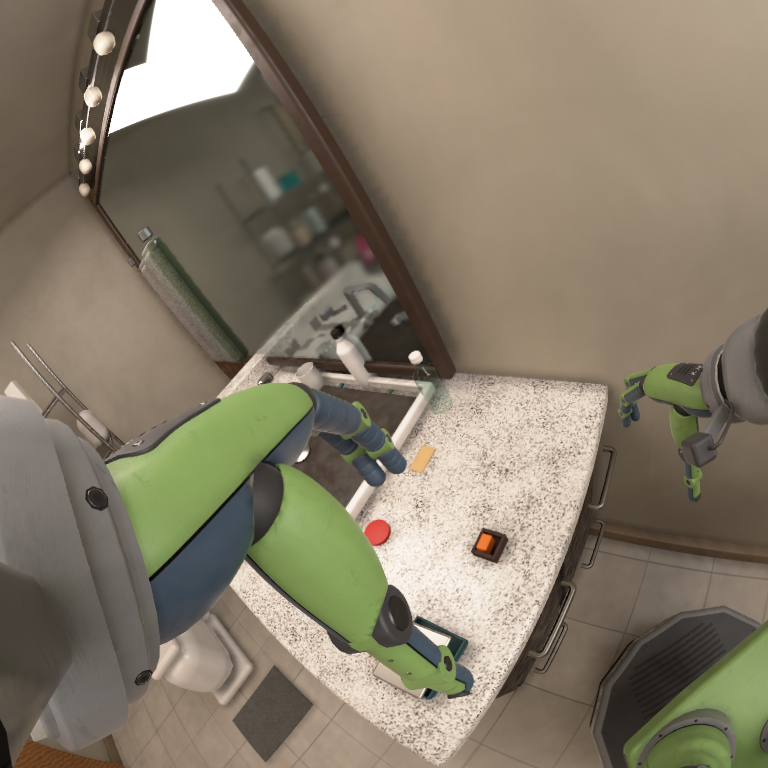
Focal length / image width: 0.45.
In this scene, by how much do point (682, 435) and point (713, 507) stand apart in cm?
94.1

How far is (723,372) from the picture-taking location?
167 millimetres

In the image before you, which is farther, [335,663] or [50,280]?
[50,280]

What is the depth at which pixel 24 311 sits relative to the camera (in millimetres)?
1274

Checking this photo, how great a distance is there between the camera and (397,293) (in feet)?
2.351

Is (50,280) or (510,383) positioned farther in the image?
(50,280)

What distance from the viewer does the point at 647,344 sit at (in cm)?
53.2

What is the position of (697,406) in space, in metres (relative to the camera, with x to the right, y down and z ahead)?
(0.266, 0.019, 0.207)

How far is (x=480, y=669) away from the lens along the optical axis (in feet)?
1.317

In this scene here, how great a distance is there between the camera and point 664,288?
0.435 m

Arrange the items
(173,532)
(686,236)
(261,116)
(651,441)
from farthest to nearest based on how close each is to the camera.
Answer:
(651,441), (261,116), (686,236), (173,532)

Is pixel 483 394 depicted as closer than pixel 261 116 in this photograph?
No

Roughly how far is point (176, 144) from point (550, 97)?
0.922 meters

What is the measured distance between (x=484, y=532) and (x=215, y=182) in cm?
103.8

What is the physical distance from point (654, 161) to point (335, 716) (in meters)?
2.012

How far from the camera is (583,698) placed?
708 millimetres

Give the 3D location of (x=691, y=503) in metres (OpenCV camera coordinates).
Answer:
(0.970, 0.377, 0.736)

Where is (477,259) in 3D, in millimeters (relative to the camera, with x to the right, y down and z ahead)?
(183, -244, 631)

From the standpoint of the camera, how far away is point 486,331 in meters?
0.766

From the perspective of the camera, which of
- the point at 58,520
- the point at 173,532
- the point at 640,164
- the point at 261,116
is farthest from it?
the point at 261,116

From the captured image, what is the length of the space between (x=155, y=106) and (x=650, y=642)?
2.092 m

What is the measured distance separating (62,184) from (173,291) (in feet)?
4.717

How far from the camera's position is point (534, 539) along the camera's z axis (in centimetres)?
52.7
